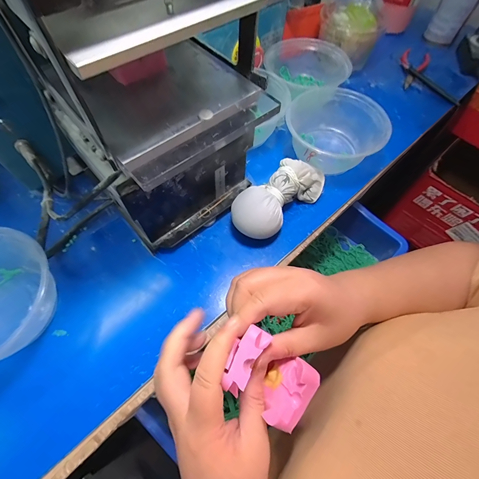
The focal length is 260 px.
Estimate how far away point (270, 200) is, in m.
0.31
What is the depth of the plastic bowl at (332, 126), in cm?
37.3
